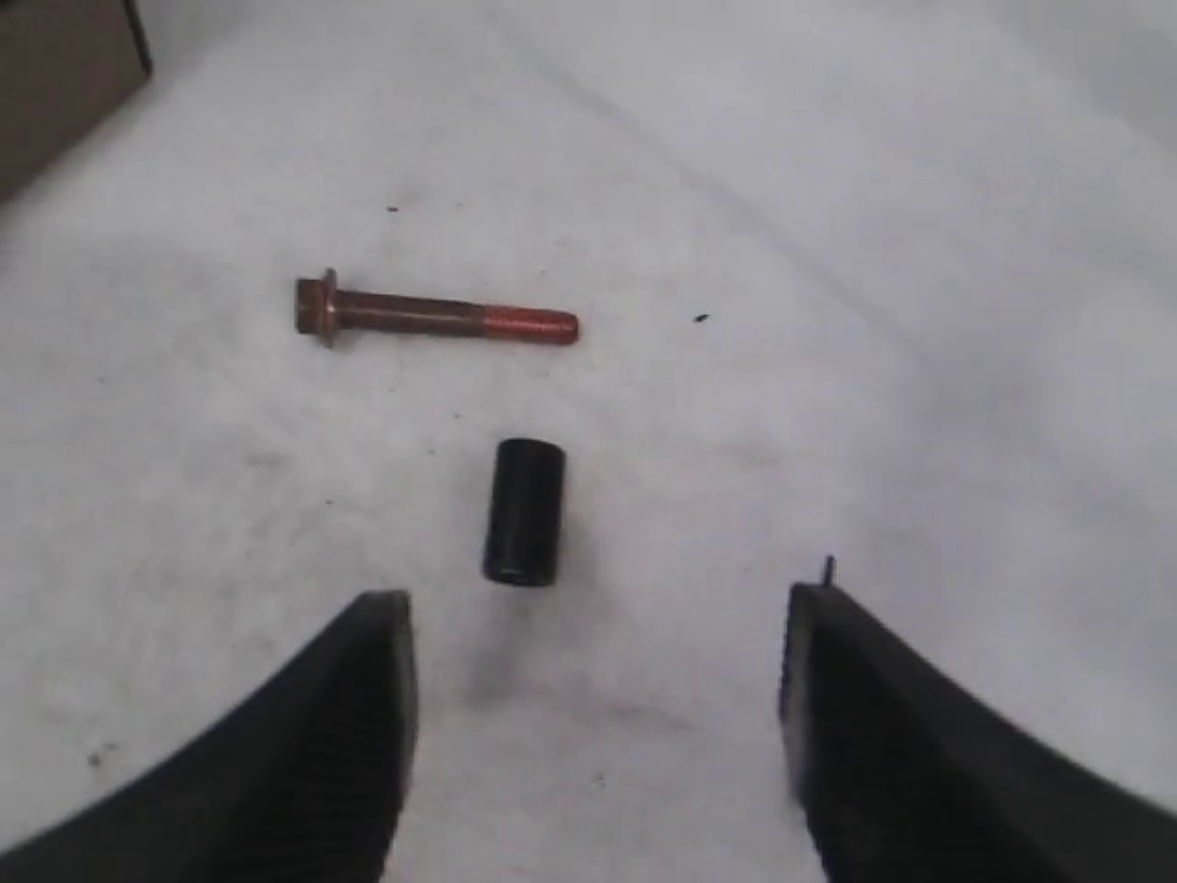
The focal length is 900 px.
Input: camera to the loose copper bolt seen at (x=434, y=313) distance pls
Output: Around 9 in.
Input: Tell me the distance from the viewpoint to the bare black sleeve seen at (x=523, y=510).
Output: Looks like 9 in.
